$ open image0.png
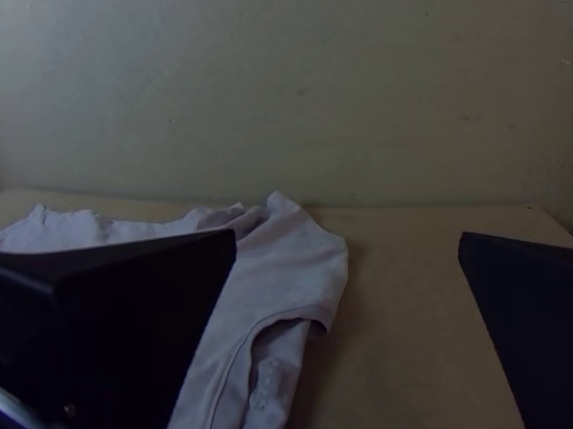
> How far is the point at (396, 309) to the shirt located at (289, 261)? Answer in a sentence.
I get 13.8 centimeters.
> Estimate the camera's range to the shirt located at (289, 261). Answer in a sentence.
I'd say 40.6 centimeters.
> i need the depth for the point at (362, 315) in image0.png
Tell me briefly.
Somewhere near 31.2 centimeters.
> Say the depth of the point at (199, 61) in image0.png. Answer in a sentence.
I'd say 56.5 centimeters.
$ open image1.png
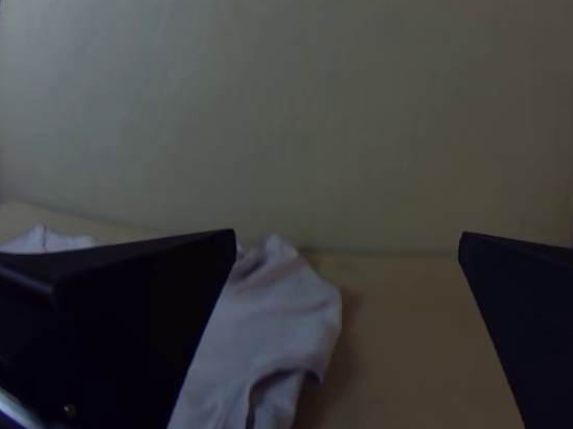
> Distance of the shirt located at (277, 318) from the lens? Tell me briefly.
About 40.0 centimeters from the camera.
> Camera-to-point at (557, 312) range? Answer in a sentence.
I'd say 5.5 centimeters.
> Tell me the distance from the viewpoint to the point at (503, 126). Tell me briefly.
Somewhere near 47.7 centimeters.
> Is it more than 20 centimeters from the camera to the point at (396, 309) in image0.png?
Yes
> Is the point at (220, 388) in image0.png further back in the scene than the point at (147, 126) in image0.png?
No
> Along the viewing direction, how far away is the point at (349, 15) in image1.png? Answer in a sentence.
The camera is 49.4 centimeters from the point at (349, 15) in image1.png.
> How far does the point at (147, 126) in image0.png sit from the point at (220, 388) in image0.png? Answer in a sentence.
That's roughly 53.9 centimeters.
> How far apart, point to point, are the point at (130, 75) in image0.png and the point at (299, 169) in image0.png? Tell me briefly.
approx 37.8 centimeters
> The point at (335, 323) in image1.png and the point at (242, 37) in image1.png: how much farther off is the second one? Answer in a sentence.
It's 16.0 centimeters farther away.
